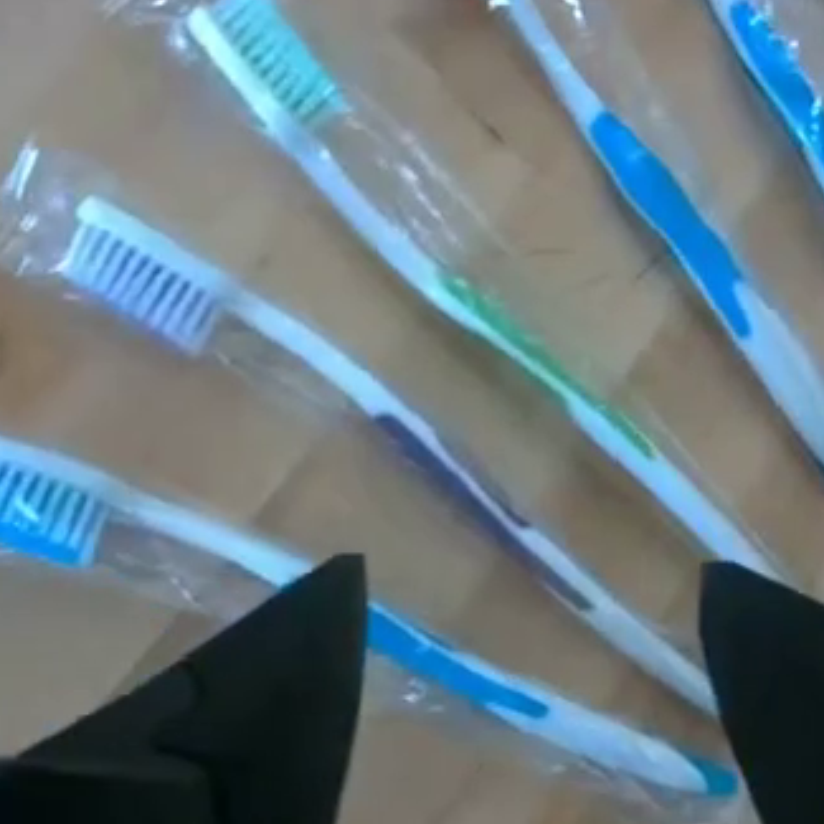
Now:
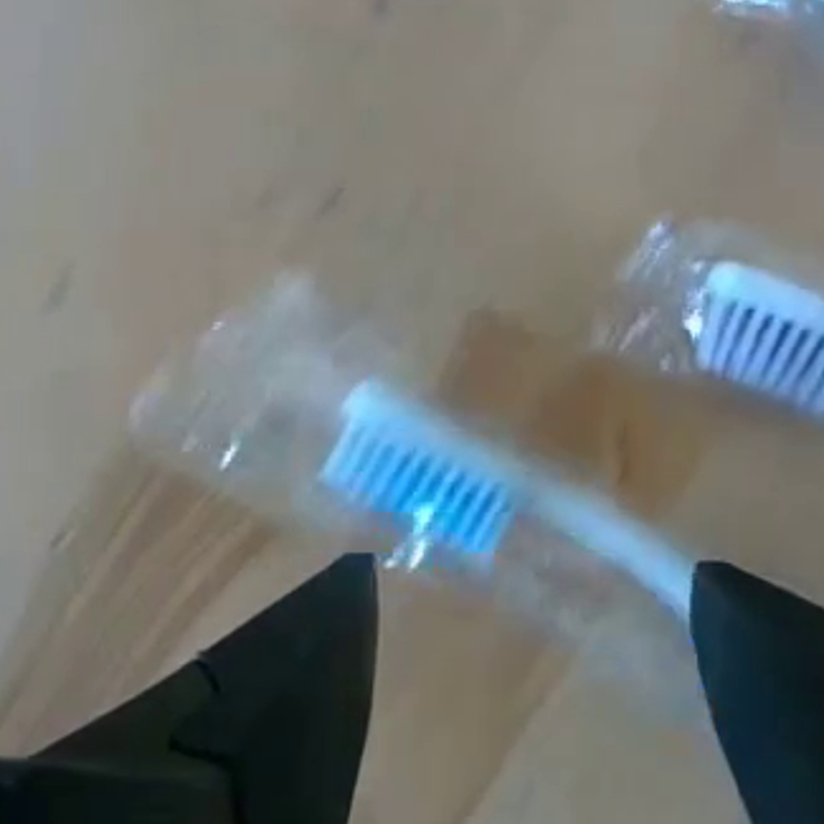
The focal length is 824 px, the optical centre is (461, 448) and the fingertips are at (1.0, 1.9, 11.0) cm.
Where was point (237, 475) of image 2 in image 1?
out of view
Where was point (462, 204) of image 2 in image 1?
out of view
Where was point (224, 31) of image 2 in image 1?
out of view
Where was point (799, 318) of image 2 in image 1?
[141, 246]
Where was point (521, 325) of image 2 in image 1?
out of view
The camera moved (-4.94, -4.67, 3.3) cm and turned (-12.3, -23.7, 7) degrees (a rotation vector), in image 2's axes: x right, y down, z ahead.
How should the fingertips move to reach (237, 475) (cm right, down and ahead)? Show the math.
Same point in image 1: out of view, so can't triangulate
Depth by eye ≈ 12.9 cm
Right of the camera = (x - centre x) × depth / focal length = (237 - 461) × 12.9 / 824 = -3.5 cm
Down from the camera = (y - centre y) × depth / focal length = (475 - 448) × 12.9 / 824 = 0.4 cm
Offset = (right, down, depth) - fingertips = (-3.5, 0.4, 12.9) - (1.0, 1.9, 11.0) = (-4.5, -1.5, 1.9) cm
Would closing now pinch that exact spot? no
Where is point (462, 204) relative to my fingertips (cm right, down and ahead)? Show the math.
Same point in image 1: out of view, so can't triangulate
Depth by eye ≈ 11.9 cm
Right of the camera = (x - centre x) × depth / focal length = (462 - 461) × 11.9 / 824 = 0.0 cm
Down from the camera = (y - centre y) × depth / focal length = (204 - 448) × 11.9 / 824 = -3.5 cm
Offset = (right, down, depth) - fingertips = (0.0, -3.5, 11.9) - (1.0, 1.9, 11.0) = (-1.0, -5.4, 0.9) cm
Would closing now pinch that exact spot? no
